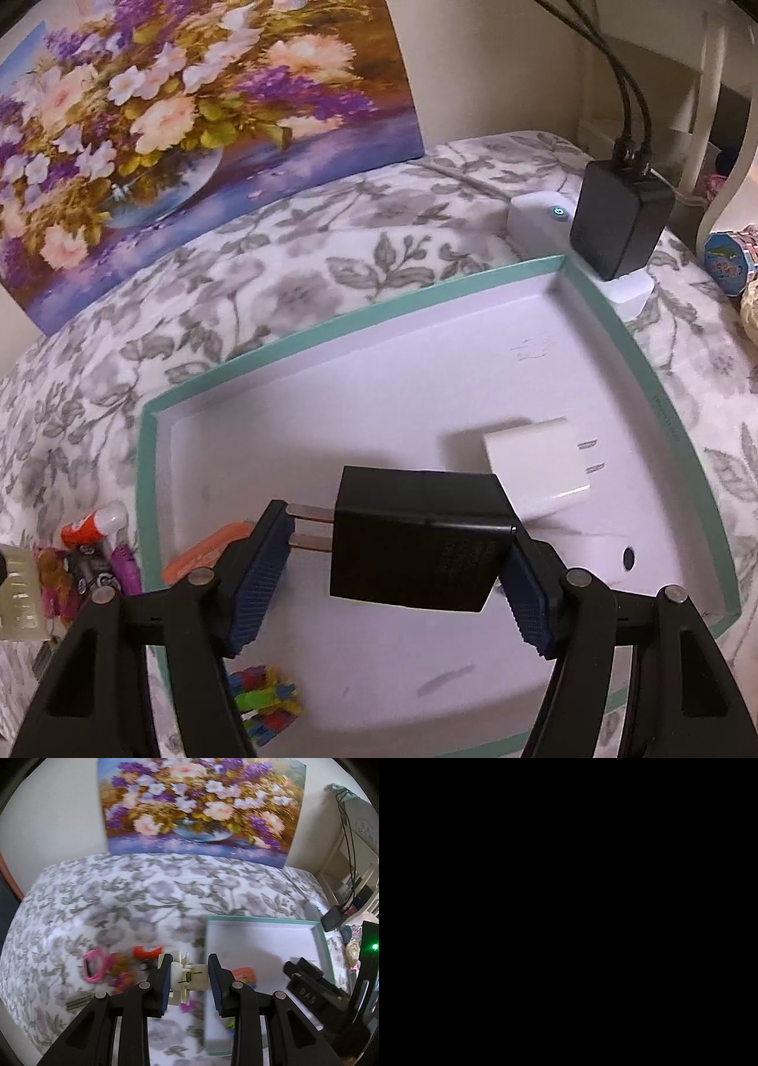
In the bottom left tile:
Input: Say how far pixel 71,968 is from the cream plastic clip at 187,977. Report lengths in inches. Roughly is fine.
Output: 11 inches
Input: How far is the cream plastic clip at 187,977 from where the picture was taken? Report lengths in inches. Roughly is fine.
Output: 4 inches
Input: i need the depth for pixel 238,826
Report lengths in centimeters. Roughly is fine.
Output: 32 centimeters
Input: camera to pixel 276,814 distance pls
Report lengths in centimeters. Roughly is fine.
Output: 27 centimeters
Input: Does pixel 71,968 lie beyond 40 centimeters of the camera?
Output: no
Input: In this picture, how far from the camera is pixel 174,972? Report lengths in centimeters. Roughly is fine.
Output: 11 centimeters
